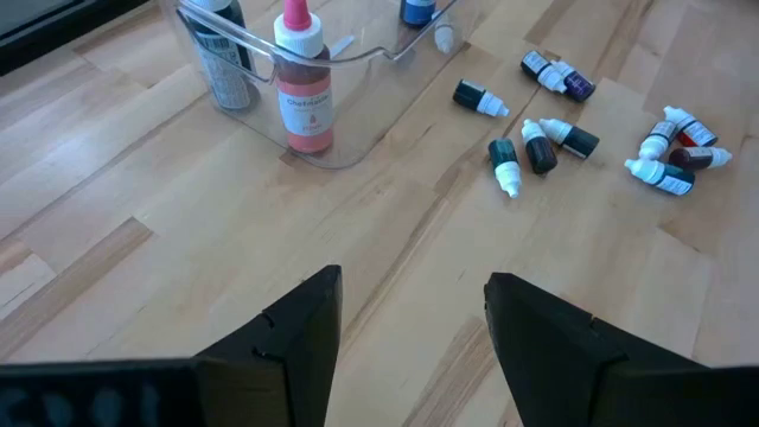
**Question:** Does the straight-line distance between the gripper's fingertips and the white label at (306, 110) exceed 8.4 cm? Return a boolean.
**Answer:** True

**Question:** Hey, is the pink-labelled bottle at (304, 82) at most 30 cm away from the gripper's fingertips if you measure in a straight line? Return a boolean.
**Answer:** True

